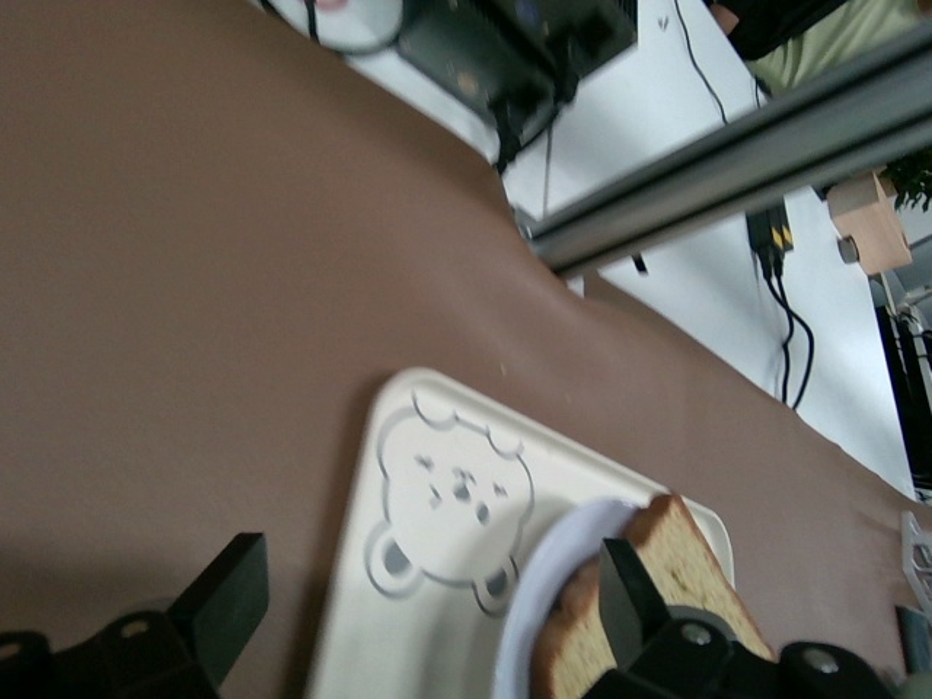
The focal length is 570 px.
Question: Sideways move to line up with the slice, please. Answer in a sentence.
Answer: It comes to 5.8 cm right.

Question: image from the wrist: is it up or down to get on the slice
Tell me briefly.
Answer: Down, in the image.

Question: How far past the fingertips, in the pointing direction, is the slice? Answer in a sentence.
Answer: It's 9.5 cm.

